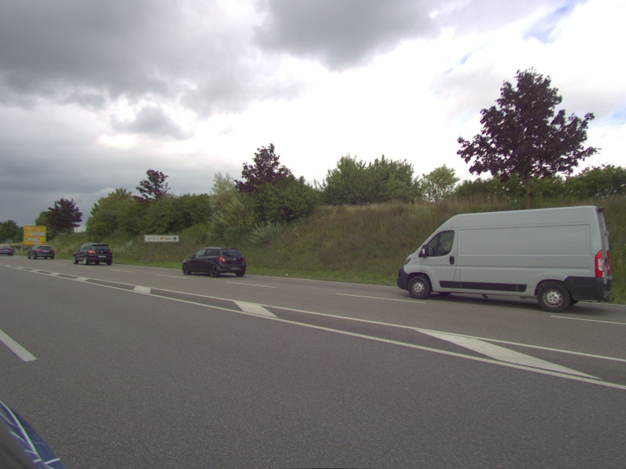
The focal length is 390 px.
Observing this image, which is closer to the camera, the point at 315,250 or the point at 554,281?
the point at 554,281

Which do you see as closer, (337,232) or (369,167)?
(337,232)

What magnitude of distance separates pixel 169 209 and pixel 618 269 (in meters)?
39.0

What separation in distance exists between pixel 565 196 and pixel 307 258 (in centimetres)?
1582

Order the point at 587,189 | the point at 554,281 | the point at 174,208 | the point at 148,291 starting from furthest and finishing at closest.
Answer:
the point at 174,208 → the point at 587,189 → the point at 148,291 → the point at 554,281

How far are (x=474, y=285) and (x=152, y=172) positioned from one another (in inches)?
1756

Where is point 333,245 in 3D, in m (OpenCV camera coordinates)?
(1.30, 0.65, 24.56)

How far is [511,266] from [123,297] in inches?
408

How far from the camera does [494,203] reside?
21.6m

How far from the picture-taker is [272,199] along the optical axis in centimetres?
3057

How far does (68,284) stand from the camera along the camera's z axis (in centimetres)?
1505

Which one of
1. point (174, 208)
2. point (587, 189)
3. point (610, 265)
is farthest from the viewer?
point (174, 208)

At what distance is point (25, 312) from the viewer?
8.45 m

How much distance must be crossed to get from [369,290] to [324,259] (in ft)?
29.8

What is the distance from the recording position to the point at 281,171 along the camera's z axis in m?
31.7

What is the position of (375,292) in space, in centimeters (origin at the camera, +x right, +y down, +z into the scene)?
(212, 191, 1309)

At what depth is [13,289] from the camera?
42.6ft

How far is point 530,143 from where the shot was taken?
16.9 metres

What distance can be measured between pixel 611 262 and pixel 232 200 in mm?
26571

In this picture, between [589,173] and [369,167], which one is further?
[369,167]

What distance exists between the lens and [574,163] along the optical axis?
18.5 metres

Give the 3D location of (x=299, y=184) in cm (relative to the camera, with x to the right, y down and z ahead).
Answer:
(-112, -404, 3237)

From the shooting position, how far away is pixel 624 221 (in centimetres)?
805
